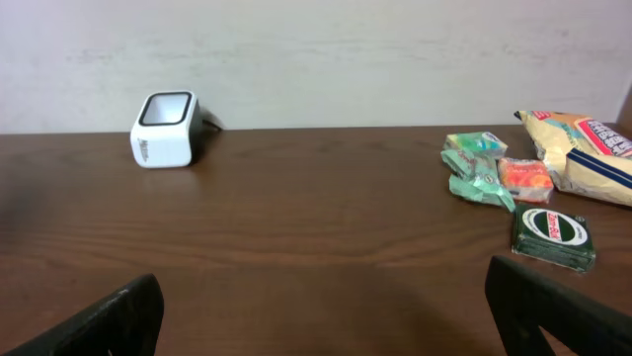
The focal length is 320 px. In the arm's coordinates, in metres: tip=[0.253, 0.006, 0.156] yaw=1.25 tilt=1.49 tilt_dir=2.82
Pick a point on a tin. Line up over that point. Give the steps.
Tin: at (553, 235)
Going straight down, the gripper lands: below the picture
Gap right in the picture ≈ 0.231 m
Gap up in the picture ≈ 0.177 m
Picture right, in the arm's axes = (cos(yaw), sin(yaw)) = (cos(1.25), sin(1.25)) = (0.315, 0.949)
Picture up, in the arm's axes = (-sin(yaw), cos(yaw)) = (-0.949, 0.315)
Move = gap right × picture right + gap up × picture up = 0.231 × (0.315, 0.949) + 0.177 × (-0.949, 0.315) = (-0.095, 0.275) m
Target = tip + move = (0.253, 0.006) + (-0.095, 0.275) = (0.158, 0.281) m
Distance to move = √((-0.095)² + 0.275²) = 0.291 m
Lined up before moving (within 0.02 m)? 0.291 ≥ 0.02, so no
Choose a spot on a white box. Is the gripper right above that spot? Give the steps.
White box: at (166, 130)
Going straight down, the gripper lands: below the picture
Gap right in the picture ≈ -0.221 m
Gap up in the picture ≈ 0.380 m
Picture right, in the arm's axes = (cos(yaw), sin(yaw)) = (cos(1.25), sin(1.25)) = (0.315, 0.949)
Picture up, in the arm's axes = (-sin(yaw), cos(yaw)) = (-0.949, 0.315)
Move = gap right × picture right + gap up × picture up = -0.221 × (0.315, 0.949) + 0.380 × (-0.949, 0.315) = (-0.430, -0.090) m
Target = tip + move = (0.253, 0.006) + (-0.430, -0.090) = (-0.177, -0.084) m
Distance to move = √((-0.430)² + (-0.090)²) = 0.439 m
Lined up (within 0.02 m)? 0.439 ≥ 0.02, so no
